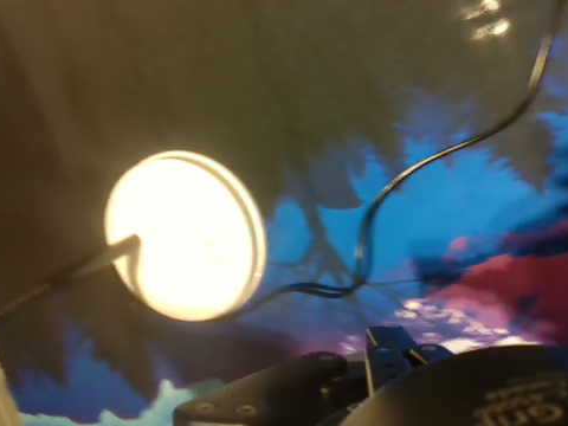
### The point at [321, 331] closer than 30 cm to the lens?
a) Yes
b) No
b) No

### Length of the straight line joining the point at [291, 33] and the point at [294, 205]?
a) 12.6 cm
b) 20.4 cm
a) 12.6 cm

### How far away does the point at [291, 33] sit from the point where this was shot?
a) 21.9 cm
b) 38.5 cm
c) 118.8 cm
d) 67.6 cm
b) 38.5 cm

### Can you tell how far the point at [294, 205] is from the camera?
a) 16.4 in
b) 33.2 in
a) 16.4 in

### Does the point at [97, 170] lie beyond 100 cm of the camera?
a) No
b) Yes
a) No

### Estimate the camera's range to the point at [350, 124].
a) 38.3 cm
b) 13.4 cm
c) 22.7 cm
a) 38.3 cm

